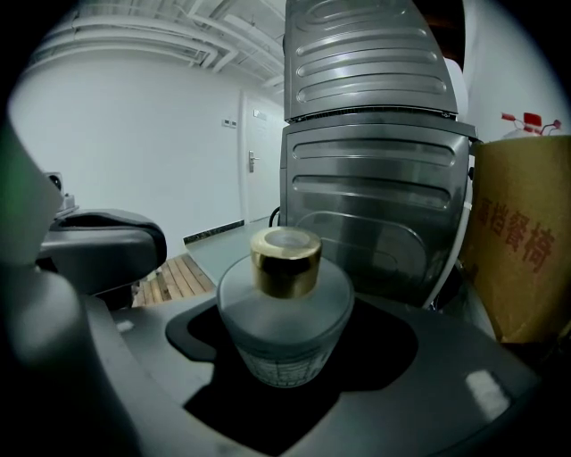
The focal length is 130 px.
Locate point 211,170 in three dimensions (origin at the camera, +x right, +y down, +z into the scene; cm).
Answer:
(-93.3, -68.3, 146.2)

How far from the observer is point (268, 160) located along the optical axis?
209.2cm

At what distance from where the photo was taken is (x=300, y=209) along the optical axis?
0.41m

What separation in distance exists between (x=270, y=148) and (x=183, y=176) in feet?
4.65

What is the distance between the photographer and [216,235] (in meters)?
1.70

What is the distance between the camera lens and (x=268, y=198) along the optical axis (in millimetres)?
2315

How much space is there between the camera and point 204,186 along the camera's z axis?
4.764ft

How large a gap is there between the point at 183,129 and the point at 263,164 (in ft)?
4.07

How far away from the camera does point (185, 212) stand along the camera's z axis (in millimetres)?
1338

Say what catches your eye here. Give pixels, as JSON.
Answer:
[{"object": "bottle", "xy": [284, 327]}, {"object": "gold cap", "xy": [286, 260]}]

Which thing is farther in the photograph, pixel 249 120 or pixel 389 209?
pixel 249 120

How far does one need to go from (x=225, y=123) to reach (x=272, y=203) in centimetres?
146.6

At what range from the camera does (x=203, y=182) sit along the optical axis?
142.8 centimetres

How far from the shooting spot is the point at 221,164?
1536 mm

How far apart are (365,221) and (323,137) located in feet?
0.79

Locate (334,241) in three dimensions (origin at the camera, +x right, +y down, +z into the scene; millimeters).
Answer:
(131, 45, 370)

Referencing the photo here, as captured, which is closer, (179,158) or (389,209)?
(389,209)

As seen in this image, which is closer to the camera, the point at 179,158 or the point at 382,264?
the point at 382,264
